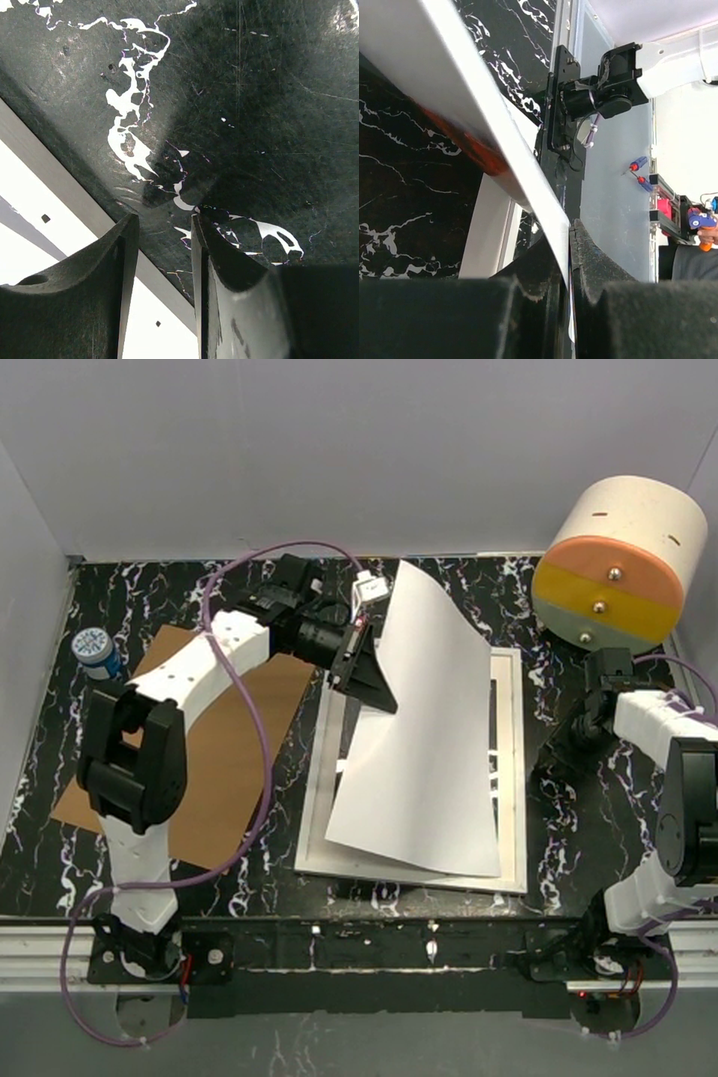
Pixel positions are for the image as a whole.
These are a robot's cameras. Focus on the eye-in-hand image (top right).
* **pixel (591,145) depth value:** 61.8cm
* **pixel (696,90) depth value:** 261.1cm
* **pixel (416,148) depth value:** 32.1cm
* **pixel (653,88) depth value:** 44.5cm
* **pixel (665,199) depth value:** 97.0cm
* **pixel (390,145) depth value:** 30.1cm
